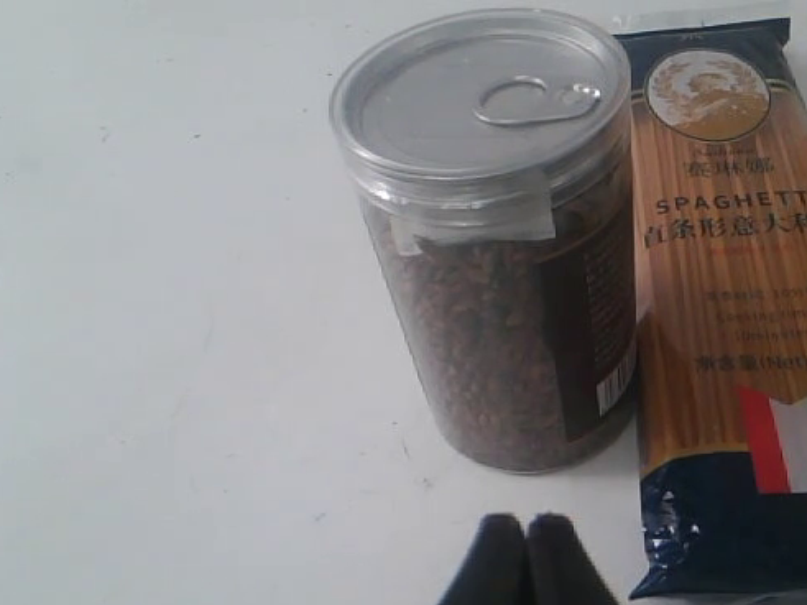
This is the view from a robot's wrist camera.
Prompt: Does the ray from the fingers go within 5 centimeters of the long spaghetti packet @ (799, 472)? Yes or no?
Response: no

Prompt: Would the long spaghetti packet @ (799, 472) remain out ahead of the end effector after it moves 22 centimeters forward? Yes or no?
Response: no

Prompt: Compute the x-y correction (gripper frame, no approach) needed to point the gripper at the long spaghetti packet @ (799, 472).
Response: right by 7.6 centimeters / down by 3.6 centimeters

